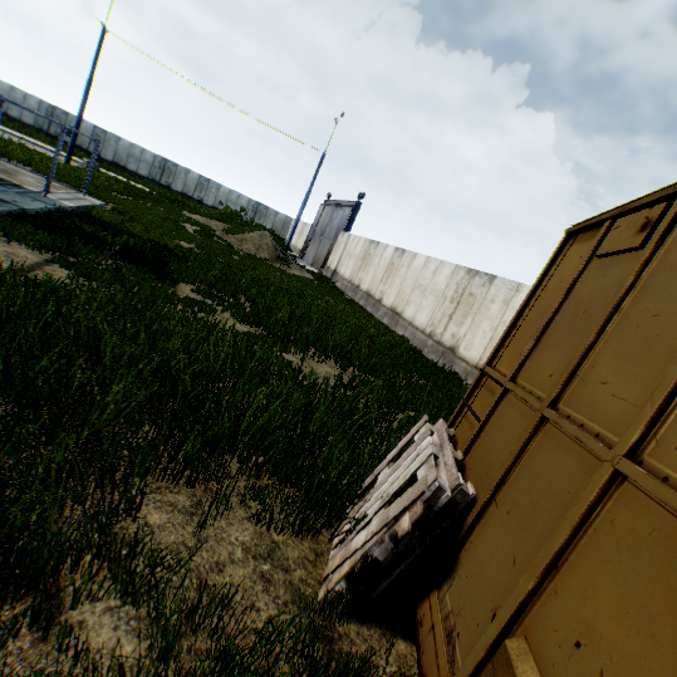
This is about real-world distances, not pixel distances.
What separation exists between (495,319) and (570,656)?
11848 mm

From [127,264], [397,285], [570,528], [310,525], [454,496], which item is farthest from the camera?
[397,285]

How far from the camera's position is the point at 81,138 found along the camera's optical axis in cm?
4410

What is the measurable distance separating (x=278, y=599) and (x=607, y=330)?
289 centimetres

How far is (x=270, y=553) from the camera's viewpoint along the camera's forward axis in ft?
10.7

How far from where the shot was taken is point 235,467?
4118 mm

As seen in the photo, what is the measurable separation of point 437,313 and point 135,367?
12715 millimetres

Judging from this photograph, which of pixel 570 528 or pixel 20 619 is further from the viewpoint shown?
pixel 20 619

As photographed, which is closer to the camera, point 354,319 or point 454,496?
point 454,496

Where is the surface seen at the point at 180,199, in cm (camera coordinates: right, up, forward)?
(-890, 787, 2316)

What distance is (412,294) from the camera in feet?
58.2

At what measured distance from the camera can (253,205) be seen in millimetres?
50417

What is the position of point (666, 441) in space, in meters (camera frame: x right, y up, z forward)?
(1.36, -0.43, 1.61)

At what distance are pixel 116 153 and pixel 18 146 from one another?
2875cm

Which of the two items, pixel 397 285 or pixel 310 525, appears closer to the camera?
pixel 310 525

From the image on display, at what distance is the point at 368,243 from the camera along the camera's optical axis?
2477cm

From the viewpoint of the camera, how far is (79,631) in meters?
2.20

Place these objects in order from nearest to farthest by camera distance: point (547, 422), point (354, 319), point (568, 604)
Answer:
point (568, 604) < point (547, 422) < point (354, 319)

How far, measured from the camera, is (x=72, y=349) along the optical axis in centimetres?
436

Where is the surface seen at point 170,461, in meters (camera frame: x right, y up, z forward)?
(-1.44, -1.06, 3.49)

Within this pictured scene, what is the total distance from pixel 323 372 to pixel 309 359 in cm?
59

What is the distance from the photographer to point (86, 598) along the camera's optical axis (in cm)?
237

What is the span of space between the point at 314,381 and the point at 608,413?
5280 mm
